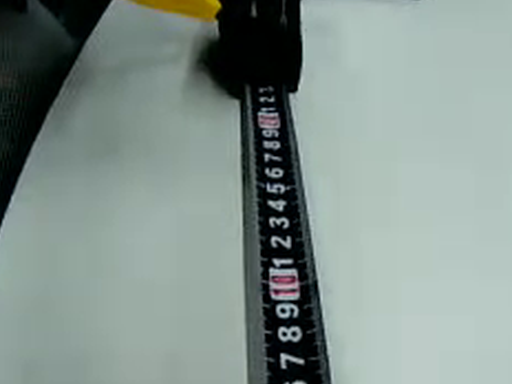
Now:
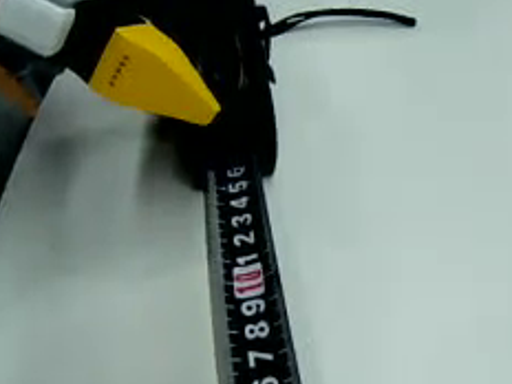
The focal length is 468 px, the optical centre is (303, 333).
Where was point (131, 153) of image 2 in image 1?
[174, 75]
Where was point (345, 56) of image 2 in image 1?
[364, 19]
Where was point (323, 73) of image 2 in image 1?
[344, 35]
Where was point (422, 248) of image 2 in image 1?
[413, 161]
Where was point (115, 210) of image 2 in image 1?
[158, 115]
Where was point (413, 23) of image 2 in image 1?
[431, 1]
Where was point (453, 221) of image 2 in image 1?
[440, 146]
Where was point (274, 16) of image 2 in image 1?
out of view
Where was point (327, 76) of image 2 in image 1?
[348, 38]
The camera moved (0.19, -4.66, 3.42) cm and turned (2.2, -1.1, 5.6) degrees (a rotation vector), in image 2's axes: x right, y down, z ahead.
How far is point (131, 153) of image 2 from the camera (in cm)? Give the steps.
Match in image 1: (174, 75)
Lens distortion: too large to triangulate
Estimated depth ≈ 22.7 cm
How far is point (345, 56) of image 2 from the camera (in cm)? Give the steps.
Match in image 1: (364, 19)
Lens distortion: too large to triangulate
Estimated depth ≈ 25.8 cm
